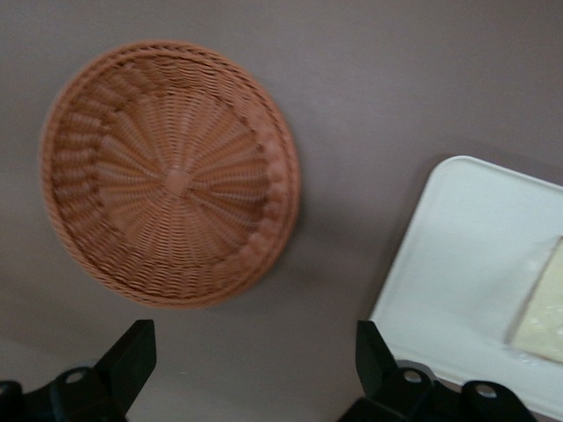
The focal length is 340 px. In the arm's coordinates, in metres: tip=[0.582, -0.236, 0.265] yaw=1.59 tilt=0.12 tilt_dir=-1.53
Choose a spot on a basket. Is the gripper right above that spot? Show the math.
Basket: pixel (171, 176)
Going straight down, the gripper lands at: (297, 222)
Error right in the image ≈ -0.152 m
Error up in the image ≈ 0.058 m
Image right, in the arm's axes = (cos(yaw), sin(yaw)) = (cos(1.59), sin(1.59)) = (-0.019, 1.000)
Image up, in the arm's axes = (-sin(yaw), cos(yaw)) = (-1.000, -0.019)
Move = error right · image right + error up · image up = -0.152 · (-0.019, 1.000) + 0.058 · (-1.000, -0.019) = (-0.055, -0.153) m
Goal = tip + move = (0.582, -0.236) + (-0.055, -0.153) = (0.527, -0.389) m
Length of the move = √((-0.055)² + (-0.153)²) = 0.163 m
Lined up (within 0.02 m)? 0.163 ≥ 0.02, so no
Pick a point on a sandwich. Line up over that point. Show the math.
Sandwich: pixel (545, 308)
Going straight down, the gripper lands at: (297, 222)
Error right in the image ≈ 0.294 m
Error up in the image ≈ -0.100 m
Image right, in the arm's axes = (cos(yaw), sin(yaw)) = (cos(1.59), sin(1.59)) = (-0.019, 1.000)
Image up, in the arm's axes = (-sin(yaw), cos(yaw)) = (-1.000, -0.019)
Move = error right · image right + error up · image up = 0.294 · (-0.019, 1.000) + (-0.100) · (-1.000, -0.019) = (0.094, 0.296) m
Goal = tip + move = (0.582, -0.236) + (0.094, 0.296) = (0.676, 0.060) m
Length of the move = √(0.094² + 0.296²) = 0.311 m
Lined up to begin with (within 0.02 m)? 0.311 ≥ 0.02, so no
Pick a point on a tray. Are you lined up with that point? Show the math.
Tray: pixel (457, 255)
Going straight down, the gripper lands at: (297, 222)
Error right in the image ≈ 0.190 m
Error up in the image ≈ -0.038 m
Image right, in the arm's axes = (cos(yaw), sin(yaw)) = (cos(1.59), sin(1.59)) = (-0.019, 1.000)
Image up, in the arm's axes = (-sin(yaw), cos(yaw)) = (-1.000, -0.019)
Move = error right · image right + error up · image up = 0.190 · (-0.019, 1.000) + (-0.038) · (-1.000, -0.019) = (0.034, 0.191) m
Goal = tip + move = (0.582, -0.236) + (0.034, 0.191) = (0.616, -0.045) m
Length of the move = √(0.034² + 0.191²) = 0.194 m
Lined up (within 0.02 m)? 0.194 ≥ 0.02, so no
